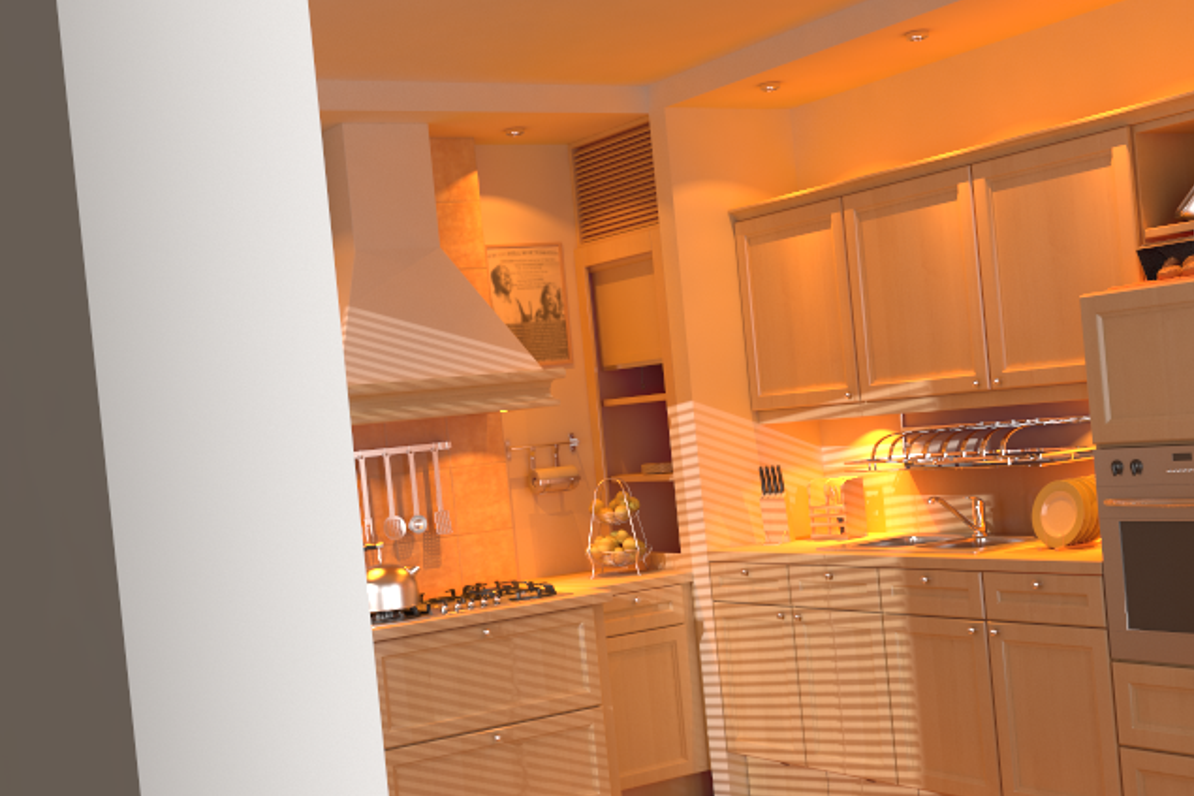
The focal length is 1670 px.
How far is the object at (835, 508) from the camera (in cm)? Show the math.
Opposite edges: (838, 479), (838, 540)
Real size ≈ 22.5 cm
Size in pixels = 540 − 479 = 61 px
Distance from the camera = focal length × real size ÷ size in pixels = 1670 × 22.5 ÷ 61 = 616.0 cm
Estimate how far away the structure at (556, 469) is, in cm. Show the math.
Opposite edges: (508, 455), (579, 445)
Real size ≈ 28.4 cm
Size in pixels = √((579 − 508)² + (455 − 445)²) = 72 px
Distance from the camera = focal length × real size ÷ size in pixels = 1670 × 28.4 ÷ 72 = 658.7 cm
